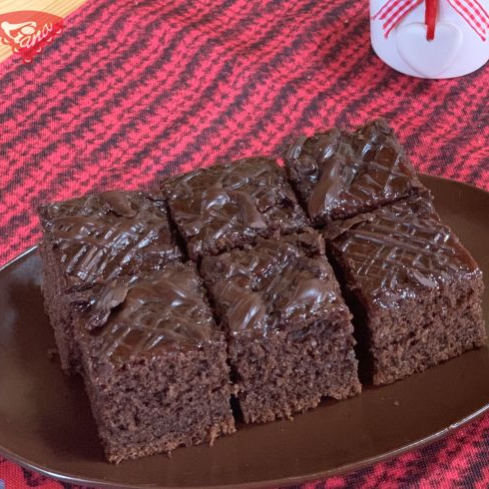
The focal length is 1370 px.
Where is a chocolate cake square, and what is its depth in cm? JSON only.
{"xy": [154, 363], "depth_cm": 46.1}
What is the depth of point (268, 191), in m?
0.523
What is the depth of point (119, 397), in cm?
46.3
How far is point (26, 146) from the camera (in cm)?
63.3
